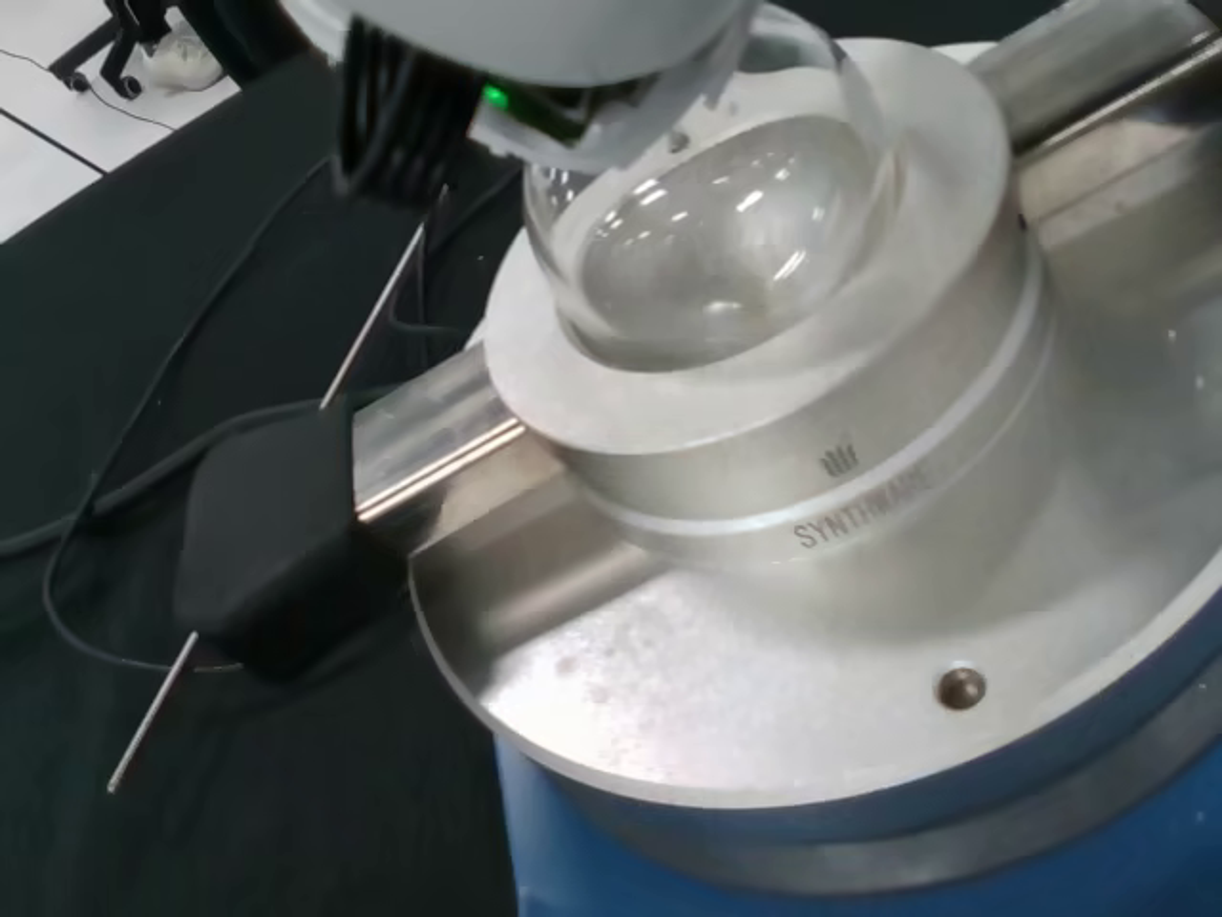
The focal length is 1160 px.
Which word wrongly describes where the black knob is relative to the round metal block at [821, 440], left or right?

right

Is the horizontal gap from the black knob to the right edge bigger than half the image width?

yes

